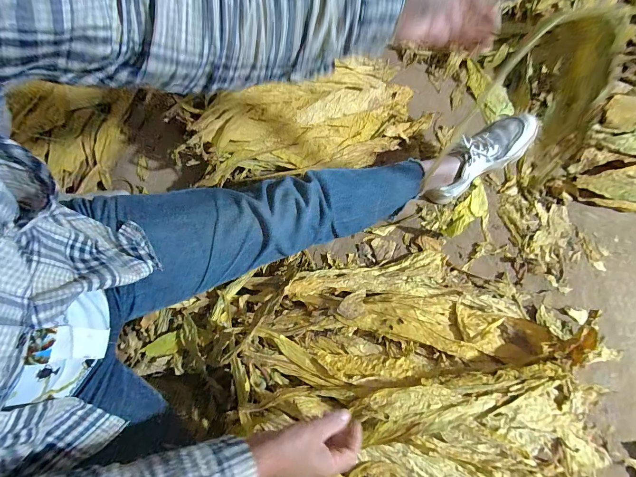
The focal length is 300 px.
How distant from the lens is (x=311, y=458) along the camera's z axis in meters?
0.34

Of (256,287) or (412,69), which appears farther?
(412,69)

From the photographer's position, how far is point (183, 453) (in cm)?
31.8

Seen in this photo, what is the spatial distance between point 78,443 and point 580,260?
107.5 cm

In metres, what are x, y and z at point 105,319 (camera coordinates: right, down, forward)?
(-0.271, 0.103, 0.378)

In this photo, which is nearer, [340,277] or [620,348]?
[340,277]

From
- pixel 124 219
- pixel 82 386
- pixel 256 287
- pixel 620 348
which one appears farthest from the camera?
pixel 620 348

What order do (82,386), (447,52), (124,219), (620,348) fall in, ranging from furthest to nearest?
(447,52) → (620,348) → (124,219) → (82,386)

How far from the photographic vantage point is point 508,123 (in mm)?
662

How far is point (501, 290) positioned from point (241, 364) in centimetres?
60.8

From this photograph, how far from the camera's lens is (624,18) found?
0.91 meters

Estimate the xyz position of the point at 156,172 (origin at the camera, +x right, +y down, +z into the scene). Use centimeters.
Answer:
(-42.7, -17.6, 78.7)

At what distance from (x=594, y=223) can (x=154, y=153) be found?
1217 millimetres

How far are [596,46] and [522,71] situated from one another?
0.69 meters

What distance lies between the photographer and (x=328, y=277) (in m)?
0.64

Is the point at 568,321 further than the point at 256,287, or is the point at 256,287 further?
the point at 568,321

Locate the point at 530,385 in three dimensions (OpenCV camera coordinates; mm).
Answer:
(318, 220, 443)

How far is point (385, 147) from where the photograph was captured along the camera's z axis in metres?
0.78

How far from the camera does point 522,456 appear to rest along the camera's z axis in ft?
1.39

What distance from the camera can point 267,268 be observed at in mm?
702

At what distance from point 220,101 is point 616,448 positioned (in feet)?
3.72

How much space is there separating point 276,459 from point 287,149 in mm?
608

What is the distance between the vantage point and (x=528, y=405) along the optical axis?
472 mm
